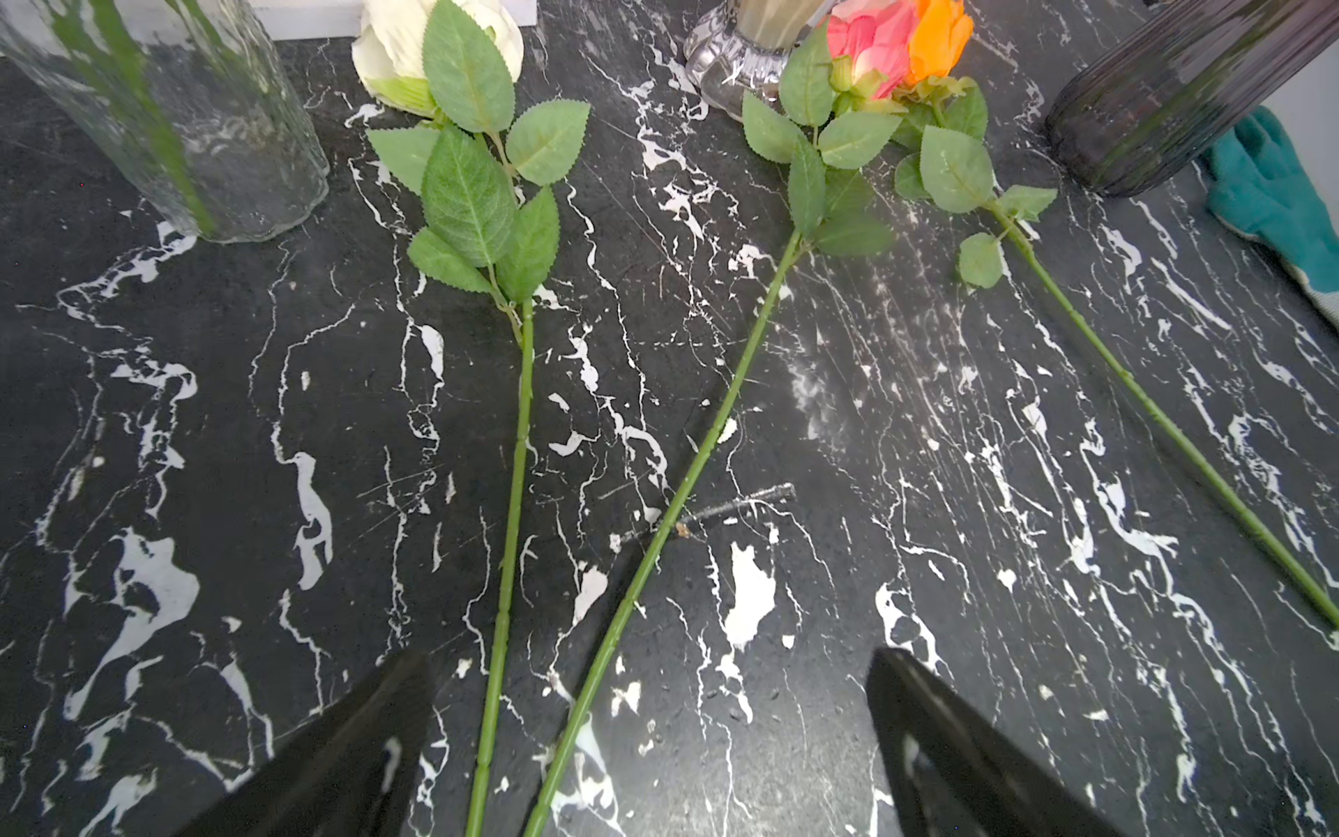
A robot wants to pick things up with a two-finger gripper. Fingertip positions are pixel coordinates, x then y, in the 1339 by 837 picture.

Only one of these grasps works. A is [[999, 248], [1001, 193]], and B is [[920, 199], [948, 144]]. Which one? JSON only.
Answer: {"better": "A", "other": "blocked"}

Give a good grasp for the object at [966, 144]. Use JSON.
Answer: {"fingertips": [[996, 191], [1003, 252]]}

